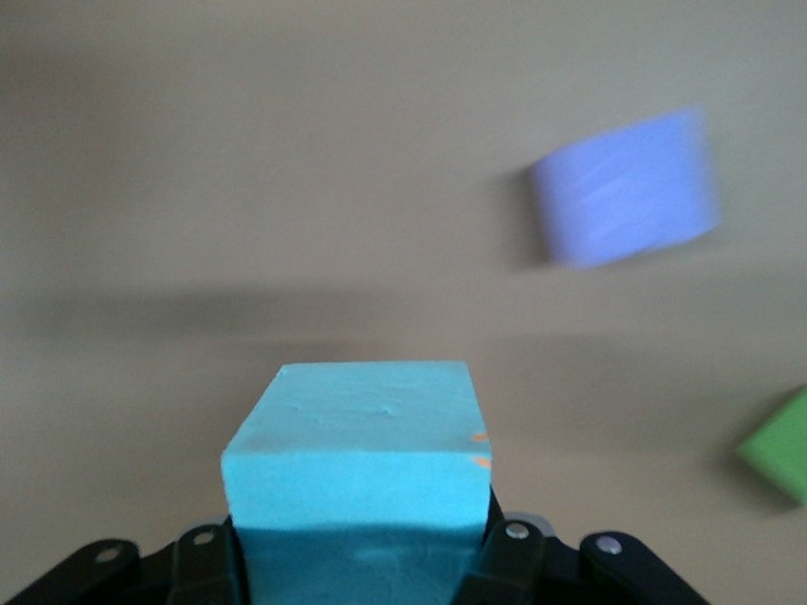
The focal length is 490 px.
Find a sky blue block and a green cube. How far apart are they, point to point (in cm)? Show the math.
Sky blue block: at (626, 192), depth ≈ 22.9 cm
Green cube: at (774, 450), depth ≈ 28.5 cm
Offset in the image plane ≈ 18.0 cm
Depth offset = 28.5 - 22.9 = 5.6 cm
Straight-line distance = √(offset in the image plane² + depth offset²) = √(18.0² + 5.6²) = 18.9 cm
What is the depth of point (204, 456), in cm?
32.6
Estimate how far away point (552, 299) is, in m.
0.298
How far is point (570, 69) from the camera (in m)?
0.277
